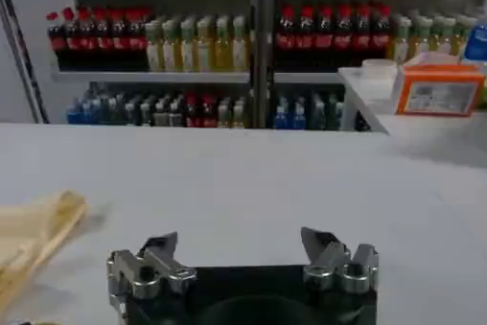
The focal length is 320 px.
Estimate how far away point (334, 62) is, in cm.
126.9
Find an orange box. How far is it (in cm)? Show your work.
Location: (436, 89)
Edges: (438, 64), (438, 115)
Span in pixels = 115 - 64 = 51 px
True span ≈ 10.6 cm
Distance = focal length × true span / span in pixels = 320 × 10.6 / 51 = 66.5 cm
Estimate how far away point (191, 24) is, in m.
1.288
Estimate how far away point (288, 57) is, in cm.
127.1
